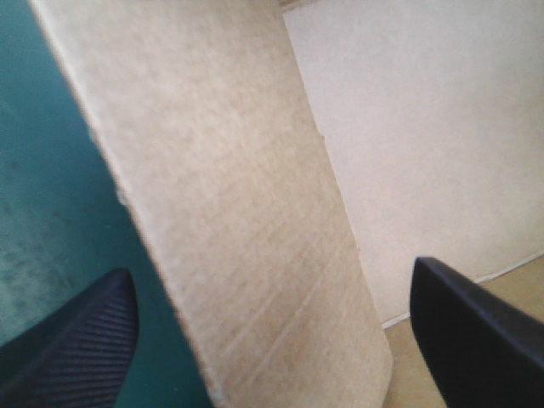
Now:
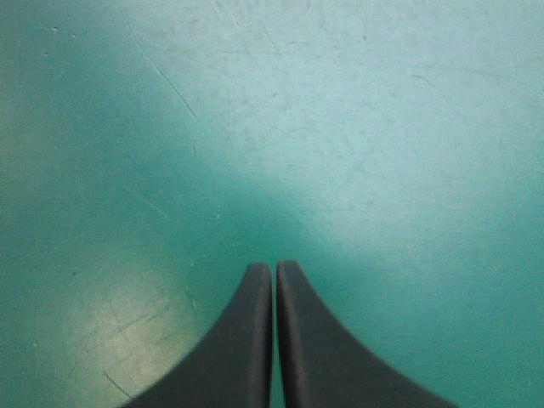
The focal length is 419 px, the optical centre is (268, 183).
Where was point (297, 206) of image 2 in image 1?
out of view
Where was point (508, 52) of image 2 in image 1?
out of view
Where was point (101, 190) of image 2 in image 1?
out of view
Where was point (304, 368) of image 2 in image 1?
on the gripper
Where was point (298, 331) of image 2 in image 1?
on the gripper
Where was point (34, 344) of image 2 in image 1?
out of view
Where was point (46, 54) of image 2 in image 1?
out of view
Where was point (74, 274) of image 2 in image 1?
out of view
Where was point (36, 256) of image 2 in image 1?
out of view
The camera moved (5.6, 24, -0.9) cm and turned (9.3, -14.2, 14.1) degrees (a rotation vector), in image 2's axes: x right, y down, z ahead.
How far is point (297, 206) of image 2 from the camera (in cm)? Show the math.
In image 1: out of view, so can't triangulate
Depth by eye ~ 20.4 cm
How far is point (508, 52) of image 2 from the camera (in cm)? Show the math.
In image 1: out of view, so can't triangulate
Depth by eye ~ 20.6 cm
